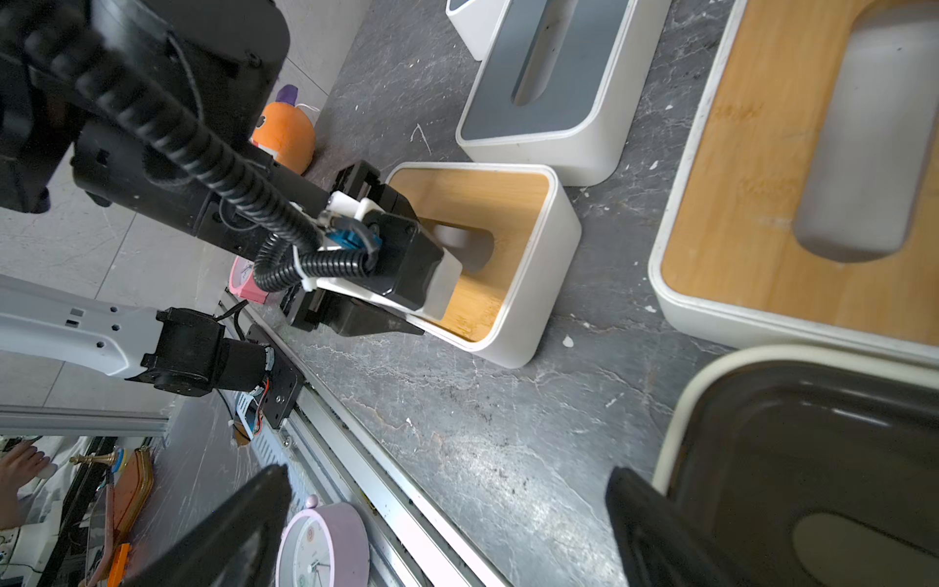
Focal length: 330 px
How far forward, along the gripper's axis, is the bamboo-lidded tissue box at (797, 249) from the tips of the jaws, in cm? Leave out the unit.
6.8
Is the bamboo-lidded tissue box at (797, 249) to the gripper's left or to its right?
right
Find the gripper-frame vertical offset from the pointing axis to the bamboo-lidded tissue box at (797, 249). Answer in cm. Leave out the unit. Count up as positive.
4.3
